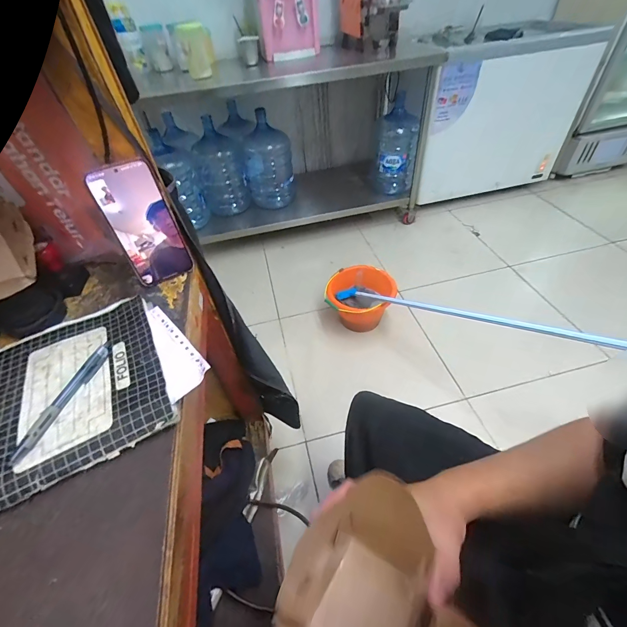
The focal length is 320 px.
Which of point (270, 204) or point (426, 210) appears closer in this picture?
point (270, 204)

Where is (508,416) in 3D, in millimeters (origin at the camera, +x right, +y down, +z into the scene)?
(666, 351, 1085)

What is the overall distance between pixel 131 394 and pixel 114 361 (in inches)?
2.42

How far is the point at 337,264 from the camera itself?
5.886 ft

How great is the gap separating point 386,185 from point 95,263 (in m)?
1.674

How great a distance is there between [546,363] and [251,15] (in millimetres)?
1970

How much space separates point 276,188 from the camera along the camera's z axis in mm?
1733

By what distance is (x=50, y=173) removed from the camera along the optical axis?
1.341ft

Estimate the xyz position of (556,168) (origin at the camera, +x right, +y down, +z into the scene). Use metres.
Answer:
(1.535, -0.914, 2.000)

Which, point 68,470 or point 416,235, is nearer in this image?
point 68,470

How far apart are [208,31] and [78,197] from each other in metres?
1.575

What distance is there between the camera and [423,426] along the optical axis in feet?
1.845

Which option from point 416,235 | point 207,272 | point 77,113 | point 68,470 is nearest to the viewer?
point 68,470

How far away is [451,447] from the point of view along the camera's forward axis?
20.77 inches

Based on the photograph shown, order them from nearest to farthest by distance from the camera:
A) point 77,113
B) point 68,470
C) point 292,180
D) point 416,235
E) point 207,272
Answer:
1. point 68,470
2. point 77,113
3. point 207,272
4. point 292,180
5. point 416,235

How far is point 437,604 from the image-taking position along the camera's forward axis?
0.253m

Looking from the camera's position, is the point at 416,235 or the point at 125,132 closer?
the point at 125,132

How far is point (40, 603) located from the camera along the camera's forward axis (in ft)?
0.792

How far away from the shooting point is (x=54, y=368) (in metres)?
0.361

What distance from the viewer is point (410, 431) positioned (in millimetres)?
566

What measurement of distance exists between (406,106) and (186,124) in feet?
3.592

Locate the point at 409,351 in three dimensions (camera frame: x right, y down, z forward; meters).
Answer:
(0.411, 0.164, 1.361)

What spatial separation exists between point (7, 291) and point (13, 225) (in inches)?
3.69
